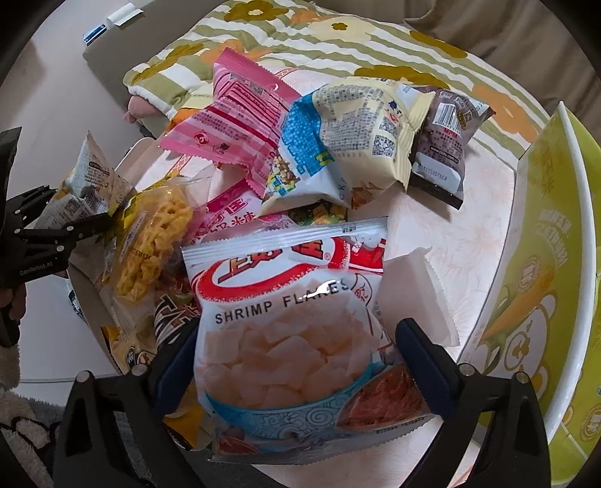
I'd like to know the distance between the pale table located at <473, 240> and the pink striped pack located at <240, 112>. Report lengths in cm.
21.8 cm
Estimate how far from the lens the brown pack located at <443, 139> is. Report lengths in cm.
13.8 cm
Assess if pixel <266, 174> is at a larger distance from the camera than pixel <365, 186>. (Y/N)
Y
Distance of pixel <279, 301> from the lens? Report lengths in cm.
8.7 cm
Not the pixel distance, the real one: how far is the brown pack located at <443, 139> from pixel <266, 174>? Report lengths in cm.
14.3 cm
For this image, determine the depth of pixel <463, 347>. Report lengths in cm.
14.5 cm
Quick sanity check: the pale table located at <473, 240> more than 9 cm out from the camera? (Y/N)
Y
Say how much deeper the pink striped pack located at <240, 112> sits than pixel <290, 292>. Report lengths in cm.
4.4 cm
